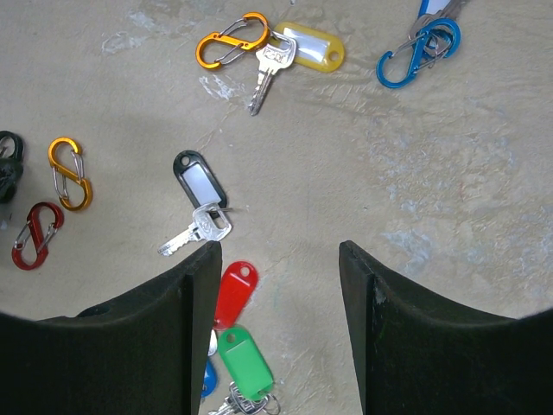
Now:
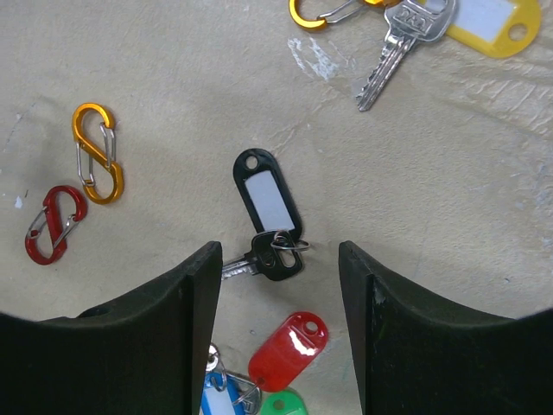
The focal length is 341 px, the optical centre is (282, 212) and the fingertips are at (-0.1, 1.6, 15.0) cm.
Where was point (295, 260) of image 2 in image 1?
[226, 224]
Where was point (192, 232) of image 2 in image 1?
[149, 219]
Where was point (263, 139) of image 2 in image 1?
[191, 144]
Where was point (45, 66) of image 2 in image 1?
[23, 117]
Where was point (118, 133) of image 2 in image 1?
[85, 157]
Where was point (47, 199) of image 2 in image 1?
[31, 214]
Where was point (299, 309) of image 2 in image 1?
[234, 260]
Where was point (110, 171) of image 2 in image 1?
[81, 185]
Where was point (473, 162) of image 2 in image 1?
[328, 136]
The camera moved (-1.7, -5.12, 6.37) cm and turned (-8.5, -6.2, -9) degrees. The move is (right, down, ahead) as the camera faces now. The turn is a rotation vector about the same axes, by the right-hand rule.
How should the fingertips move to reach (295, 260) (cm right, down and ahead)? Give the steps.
In image 1: (226, 224)
Lens distortion: small
With the camera's turn undone = (226, 224) rotated by (8.5, 6.2, 9) degrees = (266, 168)
Disparity in y = 168 - 260 = -92 px
Pixels from centre = 168 - 212 = -44 px
Depth = (focal length · move down - pixels from centre · move ahead) / disparity = (341 · (-5.12) - (-44) · 6.37) / (-92) = (-1745.92 - (-280.28)) / (-92) = -1465.64 / (-92) = 15.9 cm
Right of the camera = (x - centre x) · depth / focal length = (295 - 282) · 15.9 / 341 = 0.6 cm
Down from the camera = (y - centre y) · depth / focal length = (260 - 212) · 15.9 / 341 = 2.2 cm
Offset = (right, down, depth) - fingertips = (0.6, 2.2, 15.9) - (-0.1, 1.6, 15.0) = (0.7, 0.6, 0.9) cm
Between the fingers? maybe
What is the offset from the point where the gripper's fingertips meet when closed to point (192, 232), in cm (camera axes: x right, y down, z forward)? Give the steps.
In image 1: (149, 219)
Lens distortion: small
With the camera's turn undone = (149, 219) rotated by (8.5, 6.2, 9) degrees = (193, 151)
Disparity in y = 151 - 232 = -81 px
Pixels from centre = 151 - 212 = -61 px
Depth = (focal length · move down - pixels from centre · move ahead) / disparity = (341 · (-5.12) - (-61) · 6.37) / (-81) = (-1745.92 - (-388.57)) / (-81) = -1357.35 / (-81) = 16.8 cm
Right of the camera = (x - centre x) · depth / focal length = (192 - 282) · 16.8 / 341 = -4.4 cm
Down from the camera = (y - centre y) · depth / focal length = (232 - 212) · 16.8 / 341 = 1.0 cm
Offset = (right, down, depth) - fingertips = (-4.4, 1.0, 16.8) - (-0.1, 1.6, 15.0) = (-4.3, -0.6, 1.8) cm
Between the fingers? no
